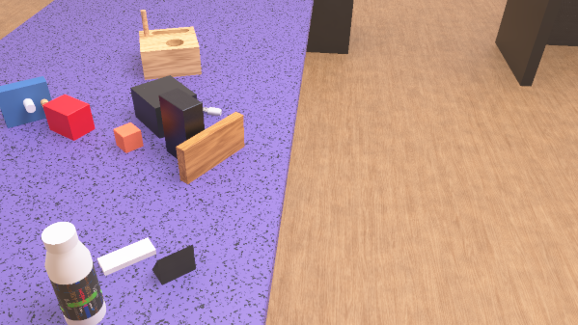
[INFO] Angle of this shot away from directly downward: 54 deg
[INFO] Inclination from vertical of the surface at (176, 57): 0 deg
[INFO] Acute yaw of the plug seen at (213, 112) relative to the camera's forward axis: 77 deg
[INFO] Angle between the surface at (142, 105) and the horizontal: 89 deg
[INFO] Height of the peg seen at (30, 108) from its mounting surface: 0.02m
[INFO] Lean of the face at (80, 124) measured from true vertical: 0 deg
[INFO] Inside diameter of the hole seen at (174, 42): 0.04m
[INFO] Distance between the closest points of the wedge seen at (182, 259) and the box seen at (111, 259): 0.02m
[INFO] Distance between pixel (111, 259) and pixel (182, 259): 0.09m
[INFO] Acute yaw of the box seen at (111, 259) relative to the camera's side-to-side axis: 35 deg
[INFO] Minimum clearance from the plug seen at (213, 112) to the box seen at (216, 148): 0.09m
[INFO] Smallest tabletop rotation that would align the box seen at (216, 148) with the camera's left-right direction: 53 deg
